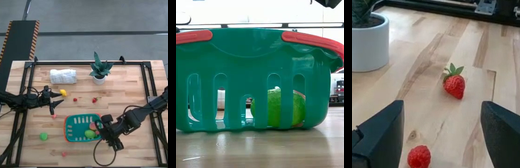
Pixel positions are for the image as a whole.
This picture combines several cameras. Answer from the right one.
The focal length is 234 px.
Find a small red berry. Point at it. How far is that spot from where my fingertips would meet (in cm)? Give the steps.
Where the fingertips would meet: pixel (444, 109), depth ~ 11.0 cm
Small red berry: pixel (419, 158), depth ~ 25.3 cm
Forward = object depth - fingertip depth = 25.3 - 11.0 = 14.3 cm
Right of the fingertips ~ -1.4 cm
Down from the fingertips ~ 7.8 cm
Straight-line distance = sqrt(forward**2 + right**2 + down**2) = sqrt(14.3**2 + (-1.4)**2 + 7.8**2) = 16.3 cm
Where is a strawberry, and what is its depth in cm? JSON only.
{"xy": [454, 83], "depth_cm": 37.7}
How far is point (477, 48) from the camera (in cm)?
55.4
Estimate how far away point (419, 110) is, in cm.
35.0
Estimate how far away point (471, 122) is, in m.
0.335
